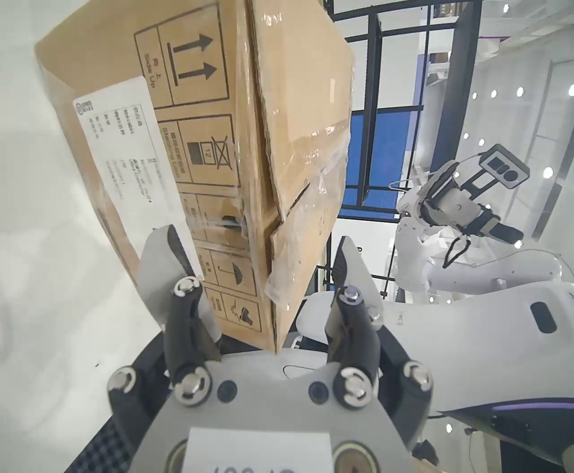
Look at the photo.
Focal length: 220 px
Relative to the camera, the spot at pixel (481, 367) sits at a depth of 32.2 cm.
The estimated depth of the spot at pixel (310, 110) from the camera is 15.0 cm.
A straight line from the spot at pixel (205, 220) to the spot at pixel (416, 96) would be 319.0 cm long.
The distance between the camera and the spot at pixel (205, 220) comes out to 13.1 cm.
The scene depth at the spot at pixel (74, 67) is 11.2 cm.
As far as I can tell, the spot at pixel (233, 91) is 8.7 cm from the camera.
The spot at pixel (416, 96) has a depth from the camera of 232.1 cm.
